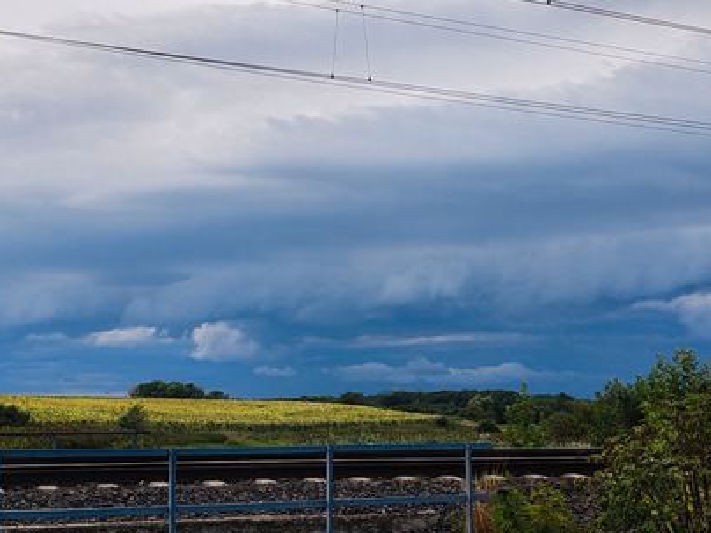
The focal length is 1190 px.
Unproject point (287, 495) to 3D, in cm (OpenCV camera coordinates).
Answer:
(-93, 315, 1617)

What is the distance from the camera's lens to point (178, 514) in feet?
45.8

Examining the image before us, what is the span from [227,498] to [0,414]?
107 ft

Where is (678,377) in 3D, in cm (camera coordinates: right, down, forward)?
(607, 211, 2243)

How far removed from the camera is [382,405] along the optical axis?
73335 mm

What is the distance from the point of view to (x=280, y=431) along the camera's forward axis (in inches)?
1894

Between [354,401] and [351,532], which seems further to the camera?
[354,401]

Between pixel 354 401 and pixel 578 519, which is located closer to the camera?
pixel 578 519

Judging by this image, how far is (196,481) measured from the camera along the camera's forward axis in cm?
1750

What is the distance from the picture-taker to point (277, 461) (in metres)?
17.9

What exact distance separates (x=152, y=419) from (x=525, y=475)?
36445 millimetres

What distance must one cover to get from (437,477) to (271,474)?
254 centimetres

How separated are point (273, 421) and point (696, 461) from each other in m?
42.3

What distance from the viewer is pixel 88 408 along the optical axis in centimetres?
5699

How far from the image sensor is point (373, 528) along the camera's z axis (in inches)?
604

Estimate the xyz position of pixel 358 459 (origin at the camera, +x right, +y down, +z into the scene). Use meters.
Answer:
(0.04, 3.08, 18.72)

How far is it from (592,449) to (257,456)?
21.8 feet

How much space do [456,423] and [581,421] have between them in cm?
1991

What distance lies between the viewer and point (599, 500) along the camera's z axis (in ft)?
51.6

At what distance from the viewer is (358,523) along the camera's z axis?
15.3 metres
